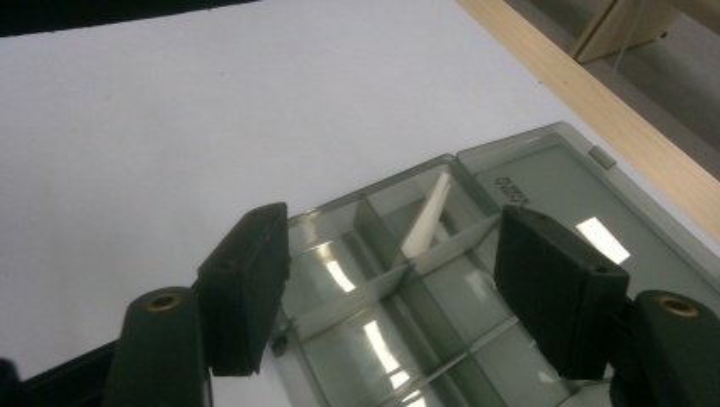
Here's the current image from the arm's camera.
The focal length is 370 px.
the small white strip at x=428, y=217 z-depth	221 mm
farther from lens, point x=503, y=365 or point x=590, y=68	point x=590, y=68
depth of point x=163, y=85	281 mm
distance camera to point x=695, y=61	1583 mm
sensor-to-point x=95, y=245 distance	209 mm
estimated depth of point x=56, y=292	193 mm
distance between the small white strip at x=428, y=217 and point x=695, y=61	2052 mm
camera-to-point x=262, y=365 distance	187 mm
